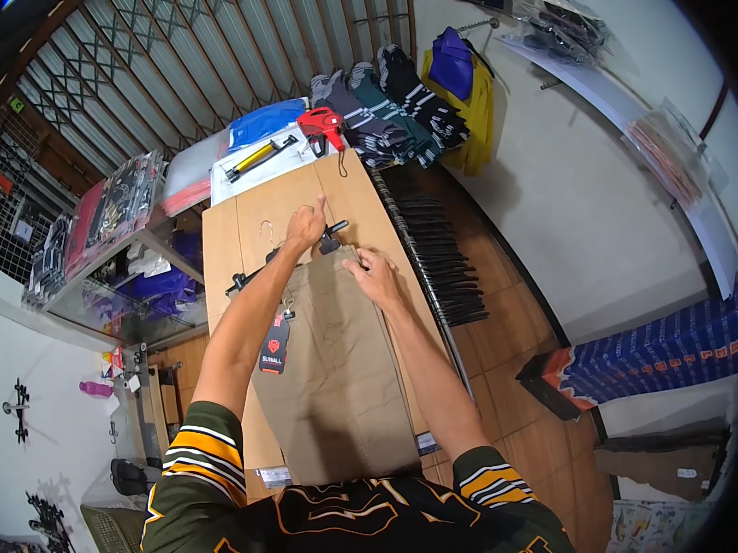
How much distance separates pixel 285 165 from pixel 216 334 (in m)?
0.64

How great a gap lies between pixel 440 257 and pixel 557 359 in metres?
0.84

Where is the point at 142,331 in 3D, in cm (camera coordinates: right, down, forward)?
(-154.1, 37.2, 145.1)

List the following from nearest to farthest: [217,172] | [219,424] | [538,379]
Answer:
[219,424]
[217,172]
[538,379]

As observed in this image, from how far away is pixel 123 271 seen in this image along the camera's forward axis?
0.93m

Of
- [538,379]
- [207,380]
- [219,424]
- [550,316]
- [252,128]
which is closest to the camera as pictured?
[219,424]

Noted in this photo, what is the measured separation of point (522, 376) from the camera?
132.2 cm

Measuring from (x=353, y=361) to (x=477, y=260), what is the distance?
1.31 metres

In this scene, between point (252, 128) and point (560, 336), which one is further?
point (560, 336)

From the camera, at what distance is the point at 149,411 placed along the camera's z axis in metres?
1.15

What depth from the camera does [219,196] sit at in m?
0.78

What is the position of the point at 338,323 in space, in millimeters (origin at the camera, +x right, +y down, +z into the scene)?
(-61, 93, 557)

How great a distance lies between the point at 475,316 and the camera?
852 millimetres

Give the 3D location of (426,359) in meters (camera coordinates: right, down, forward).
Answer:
(0.094, 0.131, 0.433)

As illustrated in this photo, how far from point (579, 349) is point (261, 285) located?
130.5 cm

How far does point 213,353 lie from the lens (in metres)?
0.29

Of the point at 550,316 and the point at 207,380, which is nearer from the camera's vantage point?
the point at 207,380

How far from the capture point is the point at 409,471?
452mm

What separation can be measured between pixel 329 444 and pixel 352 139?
0.88 metres

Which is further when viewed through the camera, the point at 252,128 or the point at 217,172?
the point at 252,128

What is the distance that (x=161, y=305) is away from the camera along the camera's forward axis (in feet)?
4.05

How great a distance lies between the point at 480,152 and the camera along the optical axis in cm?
132.6

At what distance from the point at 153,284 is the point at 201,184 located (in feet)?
2.09
